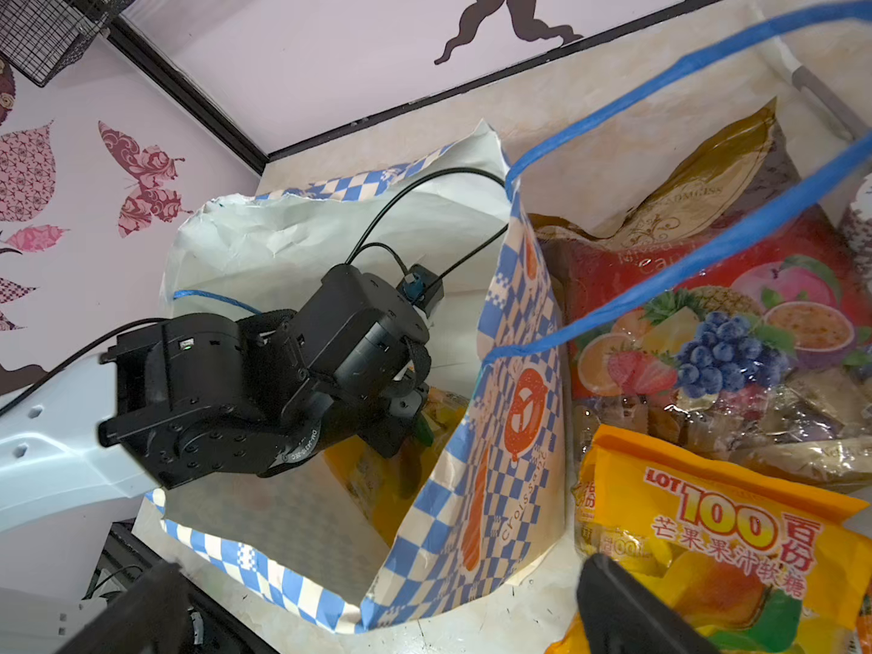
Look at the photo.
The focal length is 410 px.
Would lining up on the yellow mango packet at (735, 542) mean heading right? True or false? True.
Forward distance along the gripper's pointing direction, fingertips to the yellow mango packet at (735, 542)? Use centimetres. In the pointing direction, the distance still to close between the jaws and the yellow mango packet at (735, 542) is 7.9 centimetres.
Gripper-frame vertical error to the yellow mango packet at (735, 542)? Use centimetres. For the arm to point straight at the yellow mango packet at (735, 542), its up/down shift in the gripper frame is 9.0 centimetres down.
